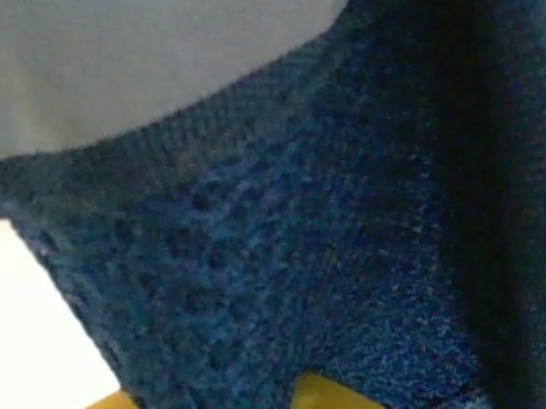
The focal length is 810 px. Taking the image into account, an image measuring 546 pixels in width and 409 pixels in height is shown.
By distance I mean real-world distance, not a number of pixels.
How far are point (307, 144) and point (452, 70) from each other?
2.7 centimetres

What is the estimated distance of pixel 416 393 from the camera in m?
0.104

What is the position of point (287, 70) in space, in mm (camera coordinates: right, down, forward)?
(1, -11, 67)

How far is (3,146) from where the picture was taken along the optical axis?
6.0cm

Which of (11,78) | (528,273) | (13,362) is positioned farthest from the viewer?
(13,362)

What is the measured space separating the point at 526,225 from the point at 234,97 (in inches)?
1.72

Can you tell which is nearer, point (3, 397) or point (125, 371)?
point (125, 371)

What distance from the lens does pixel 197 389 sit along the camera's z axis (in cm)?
6.7

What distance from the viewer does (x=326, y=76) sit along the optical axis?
2.84 inches

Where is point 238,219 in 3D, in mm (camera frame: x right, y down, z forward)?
(-3, 1, 66)

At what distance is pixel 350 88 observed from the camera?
3.07 inches

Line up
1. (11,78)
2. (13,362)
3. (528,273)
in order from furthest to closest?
(13,362) → (528,273) → (11,78)

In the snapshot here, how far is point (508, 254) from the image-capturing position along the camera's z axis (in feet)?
0.317

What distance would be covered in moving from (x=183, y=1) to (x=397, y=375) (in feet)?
0.194

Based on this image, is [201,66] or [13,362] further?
[13,362]

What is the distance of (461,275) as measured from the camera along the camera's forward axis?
100mm

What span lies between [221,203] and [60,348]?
0.221ft

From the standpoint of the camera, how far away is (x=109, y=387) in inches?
5.09

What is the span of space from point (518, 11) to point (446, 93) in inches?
0.51

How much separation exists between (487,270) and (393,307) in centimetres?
1.3

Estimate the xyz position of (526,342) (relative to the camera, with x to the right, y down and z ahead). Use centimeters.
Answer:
(3.0, 1.6, 9.8)

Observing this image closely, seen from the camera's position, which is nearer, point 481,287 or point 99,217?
point 99,217

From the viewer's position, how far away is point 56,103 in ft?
0.194
